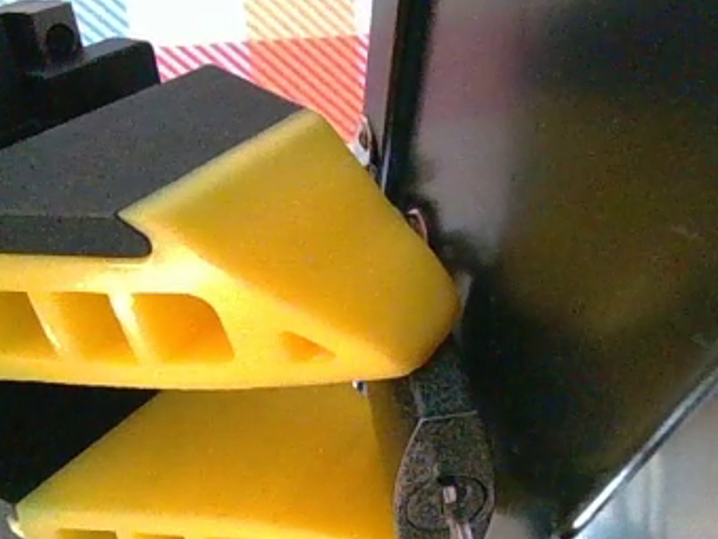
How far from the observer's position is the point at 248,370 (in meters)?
0.103

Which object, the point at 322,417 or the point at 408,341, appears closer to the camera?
the point at 408,341

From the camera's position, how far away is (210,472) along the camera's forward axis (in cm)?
12.9

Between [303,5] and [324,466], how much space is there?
60.6 cm

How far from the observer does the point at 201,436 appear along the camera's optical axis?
136 mm

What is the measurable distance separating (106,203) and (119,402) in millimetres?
59

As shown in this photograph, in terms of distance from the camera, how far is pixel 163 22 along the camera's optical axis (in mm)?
665

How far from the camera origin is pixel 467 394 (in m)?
0.108

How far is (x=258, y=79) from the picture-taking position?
68.7 cm

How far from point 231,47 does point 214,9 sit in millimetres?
31

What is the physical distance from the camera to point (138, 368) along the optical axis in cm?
10.6

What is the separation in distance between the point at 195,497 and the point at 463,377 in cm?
4.5

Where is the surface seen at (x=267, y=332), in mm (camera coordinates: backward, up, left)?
(-99, -7, 10)

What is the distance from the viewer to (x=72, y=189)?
0.338 feet

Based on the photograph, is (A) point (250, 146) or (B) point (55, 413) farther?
(B) point (55, 413)

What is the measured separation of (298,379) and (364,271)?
1.6 centimetres

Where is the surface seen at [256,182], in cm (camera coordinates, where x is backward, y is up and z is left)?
(-10.4, 1.1, 1.2)

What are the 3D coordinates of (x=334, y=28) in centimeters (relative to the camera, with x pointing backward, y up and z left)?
(-68.9, 19.7, 1.8)

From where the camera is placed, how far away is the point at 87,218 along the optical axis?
96 mm

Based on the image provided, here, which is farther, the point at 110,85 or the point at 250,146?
the point at 110,85
